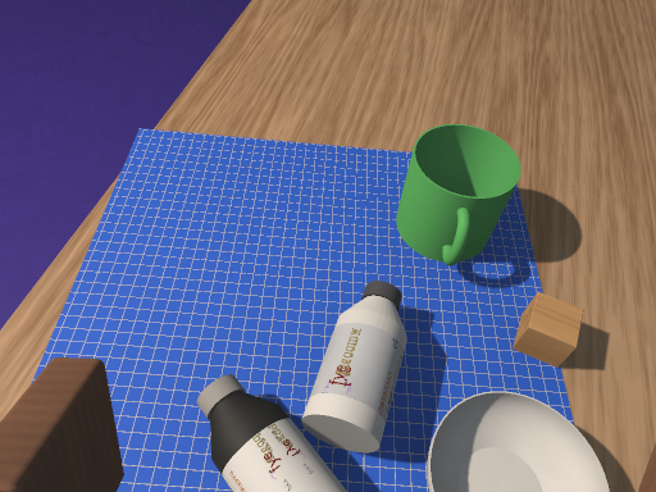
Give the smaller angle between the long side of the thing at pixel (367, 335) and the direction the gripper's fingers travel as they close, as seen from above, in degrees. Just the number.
73

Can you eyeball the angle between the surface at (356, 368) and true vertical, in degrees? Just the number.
86

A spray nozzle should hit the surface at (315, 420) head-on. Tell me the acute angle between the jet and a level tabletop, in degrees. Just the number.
1

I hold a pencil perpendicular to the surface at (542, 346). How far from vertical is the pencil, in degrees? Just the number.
90

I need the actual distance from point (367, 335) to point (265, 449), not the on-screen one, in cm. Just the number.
10.1

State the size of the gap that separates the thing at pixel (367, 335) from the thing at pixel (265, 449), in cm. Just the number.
0.6

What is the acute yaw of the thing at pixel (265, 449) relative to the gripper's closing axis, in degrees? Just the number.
49

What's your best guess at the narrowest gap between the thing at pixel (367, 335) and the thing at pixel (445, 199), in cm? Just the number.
5.2

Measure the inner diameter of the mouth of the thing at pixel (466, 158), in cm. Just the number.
8.6

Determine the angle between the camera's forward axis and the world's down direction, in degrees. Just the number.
38

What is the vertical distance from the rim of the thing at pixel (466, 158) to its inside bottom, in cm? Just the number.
7.9

